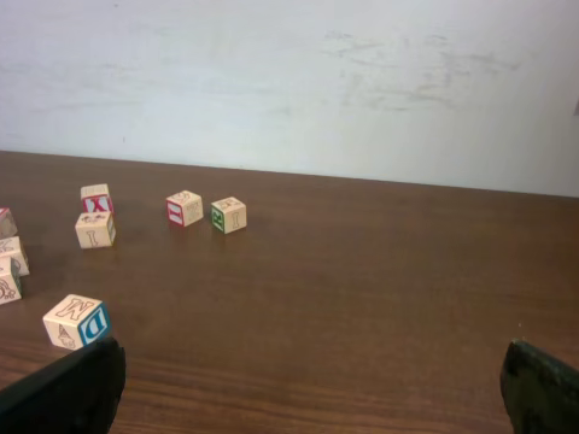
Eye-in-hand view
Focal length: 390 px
What's the depth of the point at (x=75, y=141) in this frame? Report lengths in inches.
Approx. 26.3 in.
Estimate how far from the lens the point at (x=568, y=277) is. Report lengths in inches.
Approx. 16.2 in.
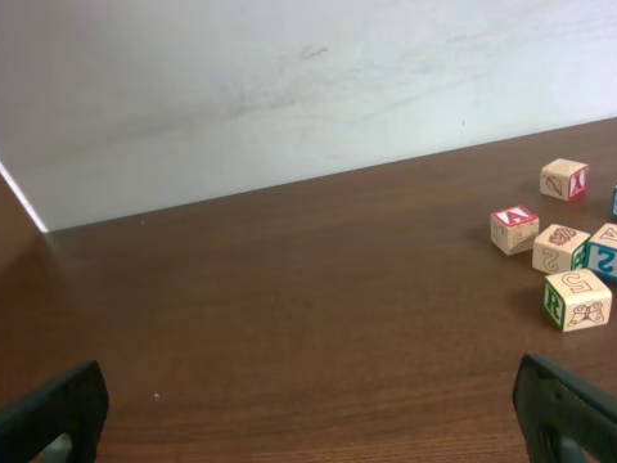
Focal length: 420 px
What's the depth of the point at (x=189, y=380) in this frame? Report lengths in inches.
Approx. 13.2 in.
Estimate how far from the lens the point at (x=355, y=362) is. Report lengths in inches.
Approx. 12.3 in.
